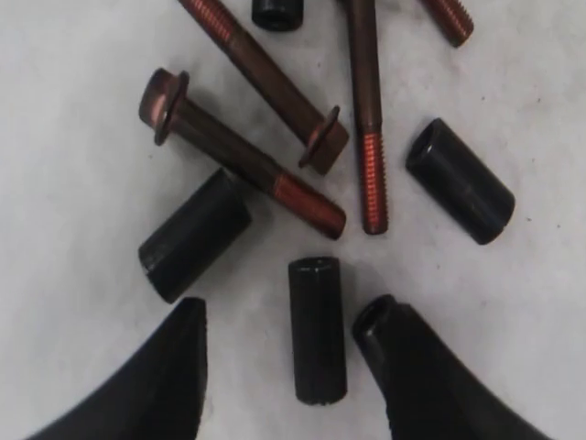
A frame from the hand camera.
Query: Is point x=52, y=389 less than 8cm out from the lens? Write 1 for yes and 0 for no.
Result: 0
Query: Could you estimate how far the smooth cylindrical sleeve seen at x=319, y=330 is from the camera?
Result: 13.3cm.
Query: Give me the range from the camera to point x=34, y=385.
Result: 14.3cm.
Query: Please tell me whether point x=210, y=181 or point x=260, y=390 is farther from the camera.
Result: Point x=260, y=390.
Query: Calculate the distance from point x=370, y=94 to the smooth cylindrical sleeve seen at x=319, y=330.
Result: 7.3cm.
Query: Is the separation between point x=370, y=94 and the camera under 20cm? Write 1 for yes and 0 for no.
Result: 1
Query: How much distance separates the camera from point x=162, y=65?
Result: 14.0cm.
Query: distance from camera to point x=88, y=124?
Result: 13.8cm.
